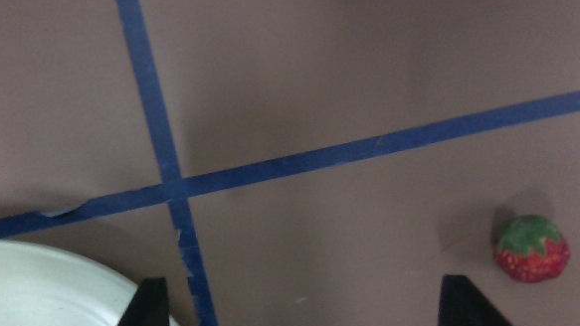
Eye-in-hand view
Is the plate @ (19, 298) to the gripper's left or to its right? left
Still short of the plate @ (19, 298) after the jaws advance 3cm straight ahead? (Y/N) Y
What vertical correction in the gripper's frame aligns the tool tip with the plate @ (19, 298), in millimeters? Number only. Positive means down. 31
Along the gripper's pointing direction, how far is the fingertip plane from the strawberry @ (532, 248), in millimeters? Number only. 60
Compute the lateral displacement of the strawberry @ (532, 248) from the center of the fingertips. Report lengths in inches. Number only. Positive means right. 4
